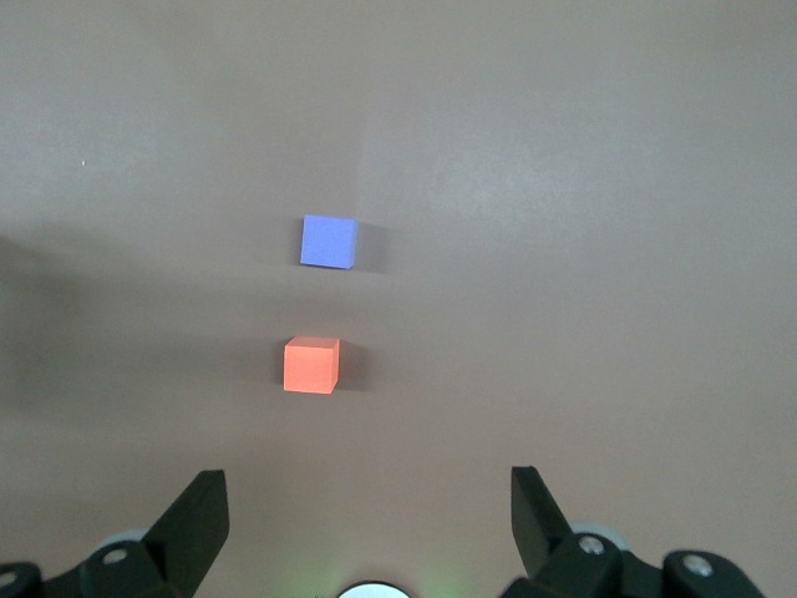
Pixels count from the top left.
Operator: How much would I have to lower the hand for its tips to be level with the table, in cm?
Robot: 50 cm.
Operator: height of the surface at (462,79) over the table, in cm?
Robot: 0 cm.
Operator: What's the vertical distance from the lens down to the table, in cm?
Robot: 66 cm.
